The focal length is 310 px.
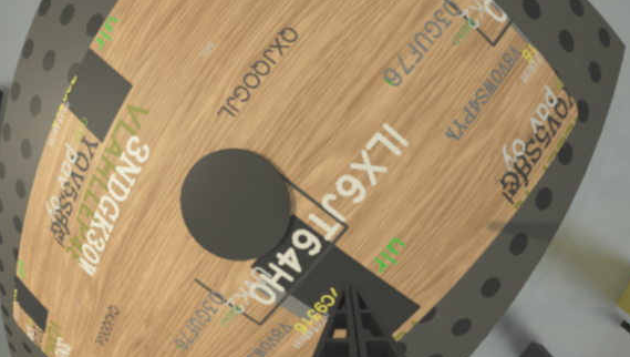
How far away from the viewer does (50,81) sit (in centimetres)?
21.8

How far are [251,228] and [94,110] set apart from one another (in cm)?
18.0

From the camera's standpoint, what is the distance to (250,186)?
0.749 feet

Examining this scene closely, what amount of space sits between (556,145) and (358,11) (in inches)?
8.32

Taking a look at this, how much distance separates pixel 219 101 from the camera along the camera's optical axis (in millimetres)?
221

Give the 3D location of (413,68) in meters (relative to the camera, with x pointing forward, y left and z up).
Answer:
(0.214, -0.074, 0.084)

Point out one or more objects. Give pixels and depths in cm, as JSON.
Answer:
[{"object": "coaster", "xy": [235, 204], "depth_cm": 23.1}]

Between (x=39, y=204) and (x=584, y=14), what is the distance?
0.606m

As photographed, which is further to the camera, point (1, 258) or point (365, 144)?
point (1, 258)

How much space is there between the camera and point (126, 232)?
0.794ft

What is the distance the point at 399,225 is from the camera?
23.6 centimetres

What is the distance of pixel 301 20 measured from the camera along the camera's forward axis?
21.0cm

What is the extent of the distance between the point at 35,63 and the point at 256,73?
255 millimetres

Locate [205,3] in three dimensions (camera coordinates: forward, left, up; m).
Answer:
(0.208, 0.088, 0.139)

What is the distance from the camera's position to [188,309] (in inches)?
10.02

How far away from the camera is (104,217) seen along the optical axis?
24.0cm
